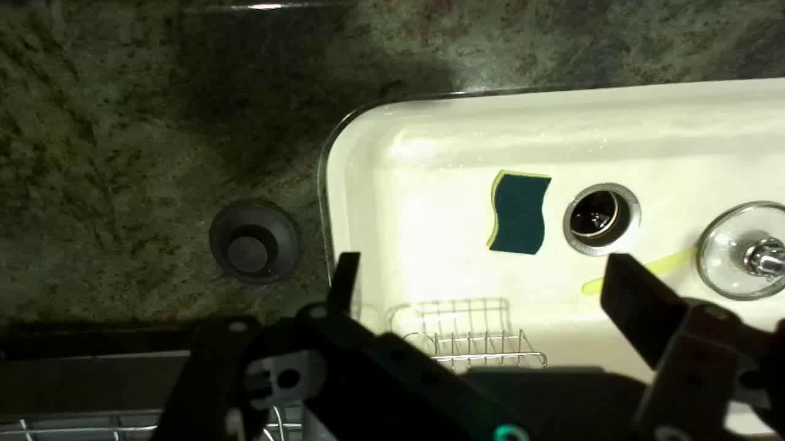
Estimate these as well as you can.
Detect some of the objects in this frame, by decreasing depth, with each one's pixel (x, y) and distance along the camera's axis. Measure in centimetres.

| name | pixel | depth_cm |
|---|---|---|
| metal wire rack | [462, 335] | 71.5 |
| metal sink drain | [602, 219] | 66.7 |
| green sponge | [517, 198] | 63.8 |
| white sink | [408, 184] | 62.7 |
| black sink stopper | [252, 241] | 39.7 |

